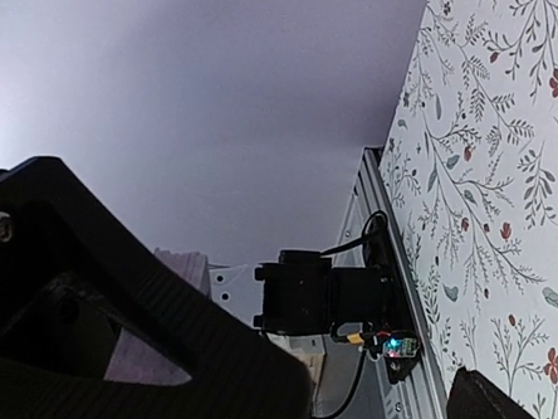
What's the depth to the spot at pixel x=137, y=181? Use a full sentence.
The depth of the spot at pixel x=137, y=181 is 25.6 inches.

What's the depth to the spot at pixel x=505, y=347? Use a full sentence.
The depth of the spot at pixel x=505, y=347 is 9.8 inches.

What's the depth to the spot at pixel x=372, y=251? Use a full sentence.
The depth of the spot at pixel x=372, y=251 is 20.2 inches.

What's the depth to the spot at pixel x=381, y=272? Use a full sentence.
The depth of the spot at pixel x=381, y=272 is 17.7 inches.

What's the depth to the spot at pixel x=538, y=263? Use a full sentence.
The depth of the spot at pixel x=538, y=263 is 8.8 inches.

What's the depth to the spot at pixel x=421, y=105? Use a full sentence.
The depth of the spot at pixel x=421, y=105 is 16.1 inches.

